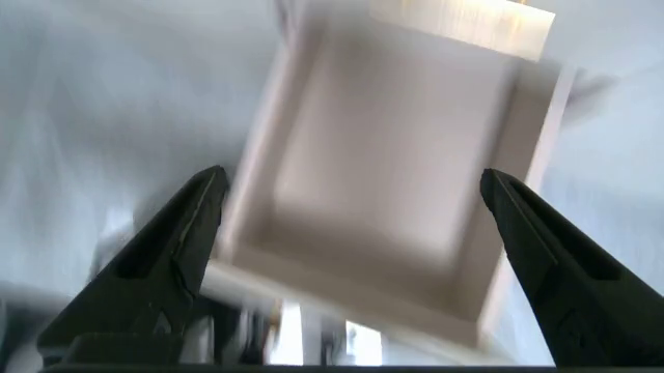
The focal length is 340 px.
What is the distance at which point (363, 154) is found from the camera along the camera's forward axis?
0.566 metres

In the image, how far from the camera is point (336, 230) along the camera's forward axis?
0.564 metres

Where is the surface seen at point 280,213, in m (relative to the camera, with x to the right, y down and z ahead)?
(-0.083, 0.049, 0.570)

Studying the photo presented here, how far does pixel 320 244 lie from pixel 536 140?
0.344 m

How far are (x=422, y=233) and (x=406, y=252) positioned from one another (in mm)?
41

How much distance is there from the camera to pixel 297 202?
56.9 centimetres

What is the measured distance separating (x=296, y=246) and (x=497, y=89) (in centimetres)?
41.6

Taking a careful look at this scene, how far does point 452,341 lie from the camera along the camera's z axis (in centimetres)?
41.5

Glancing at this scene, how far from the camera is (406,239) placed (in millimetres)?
556

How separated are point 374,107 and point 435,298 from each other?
1.076ft

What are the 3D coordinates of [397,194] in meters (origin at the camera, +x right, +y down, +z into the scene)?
(0.110, 0.016, 0.560)

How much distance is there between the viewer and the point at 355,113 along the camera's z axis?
0.569 meters

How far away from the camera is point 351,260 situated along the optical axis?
56.1cm

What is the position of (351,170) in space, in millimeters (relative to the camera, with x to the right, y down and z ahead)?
(34, -23, 567)

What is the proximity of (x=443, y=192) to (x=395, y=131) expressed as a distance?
0.416 feet

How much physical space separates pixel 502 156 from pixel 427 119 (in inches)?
5.04

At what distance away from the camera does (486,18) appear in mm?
279

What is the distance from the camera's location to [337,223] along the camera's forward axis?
56.4cm
